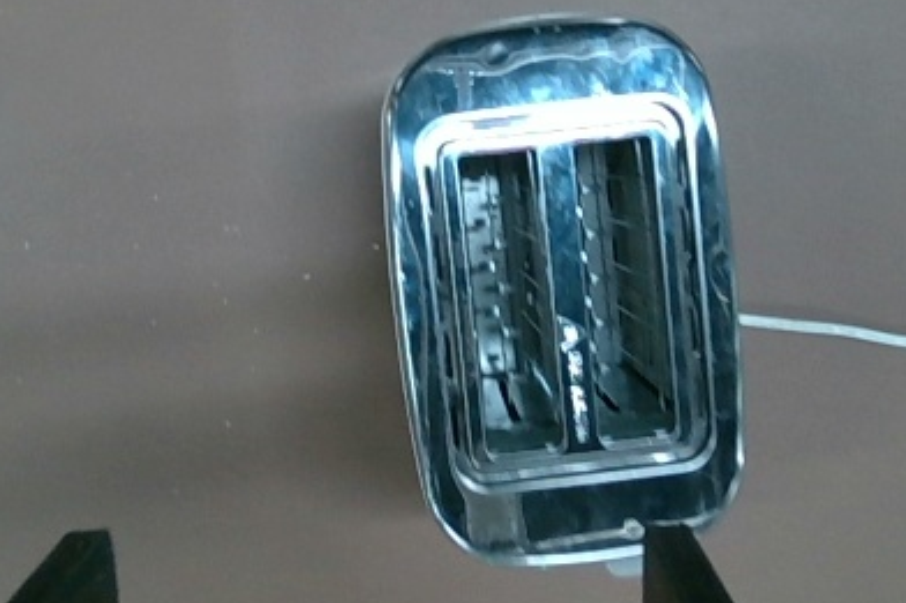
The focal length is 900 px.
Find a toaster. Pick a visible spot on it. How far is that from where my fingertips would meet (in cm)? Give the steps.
Where the fingertips would meet: pixel (381, 541), depth ~ 16.4 cm
Toaster: pixel (560, 285), depth ~ 40.2 cm
Forward = object depth - fingertip depth = 40.2 - 16.4 = 23.8 cm
Right of the fingertips ~ 6.5 cm
Down from the fingertips ~ -2.9 cm
Distance = sqrt(forward**2 + right**2 + down**2) = sqrt(23.8**2 + 6.5**2 + (-2.9)**2) = 24.8 cm
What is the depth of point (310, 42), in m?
0.572
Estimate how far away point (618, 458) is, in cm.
40.5
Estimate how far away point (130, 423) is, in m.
0.582
